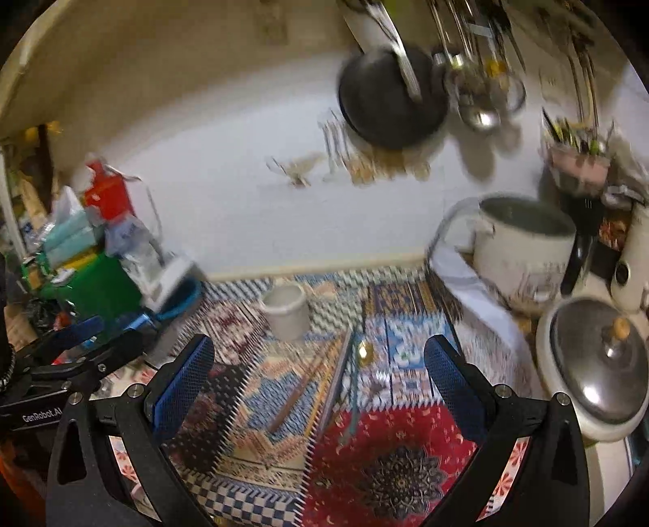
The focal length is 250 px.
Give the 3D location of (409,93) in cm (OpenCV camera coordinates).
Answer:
(15.9, -30.3, 33.6)

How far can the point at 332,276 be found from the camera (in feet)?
2.08

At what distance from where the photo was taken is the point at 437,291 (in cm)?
53.6

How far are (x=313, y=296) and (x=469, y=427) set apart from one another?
1.788 feet

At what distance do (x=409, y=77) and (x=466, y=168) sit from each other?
0.28 m

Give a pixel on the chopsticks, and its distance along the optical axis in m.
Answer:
(291, 401), 0.367 m

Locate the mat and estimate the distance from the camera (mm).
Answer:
[390, 458], 255 mm

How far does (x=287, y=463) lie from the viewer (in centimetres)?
27.2

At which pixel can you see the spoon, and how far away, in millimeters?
[365,351], 430 millimeters

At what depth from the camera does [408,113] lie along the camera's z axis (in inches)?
15.20

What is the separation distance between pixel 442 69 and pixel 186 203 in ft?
2.21

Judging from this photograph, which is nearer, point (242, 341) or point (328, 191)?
point (242, 341)

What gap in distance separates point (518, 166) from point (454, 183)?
213 mm

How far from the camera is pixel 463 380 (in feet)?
0.24

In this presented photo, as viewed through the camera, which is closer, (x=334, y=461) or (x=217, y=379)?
(x=334, y=461)

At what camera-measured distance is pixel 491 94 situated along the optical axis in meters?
0.32

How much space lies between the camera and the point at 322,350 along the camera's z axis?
0.45m

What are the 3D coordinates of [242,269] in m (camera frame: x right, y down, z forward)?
(-0.208, 0.005, 0.681)

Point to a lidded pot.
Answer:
[596,365]

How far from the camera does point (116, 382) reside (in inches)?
15.91

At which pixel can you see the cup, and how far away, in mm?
[286, 310], 438 mm

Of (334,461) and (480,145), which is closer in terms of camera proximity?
(334,461)
